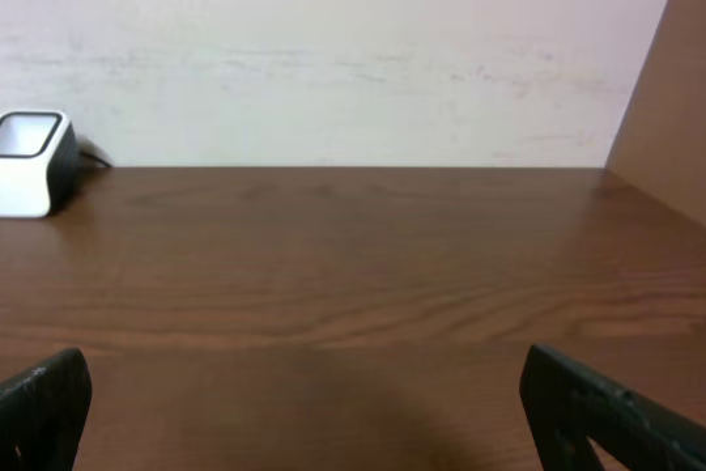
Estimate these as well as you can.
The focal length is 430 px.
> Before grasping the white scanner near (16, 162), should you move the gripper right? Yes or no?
No.
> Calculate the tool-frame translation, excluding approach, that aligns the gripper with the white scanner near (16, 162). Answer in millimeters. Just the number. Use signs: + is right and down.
(-286, 39)
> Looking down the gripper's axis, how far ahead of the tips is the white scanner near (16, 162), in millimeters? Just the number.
339
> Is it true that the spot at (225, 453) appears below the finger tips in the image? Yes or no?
Yes.
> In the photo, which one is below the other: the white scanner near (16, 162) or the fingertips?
The fingertips.
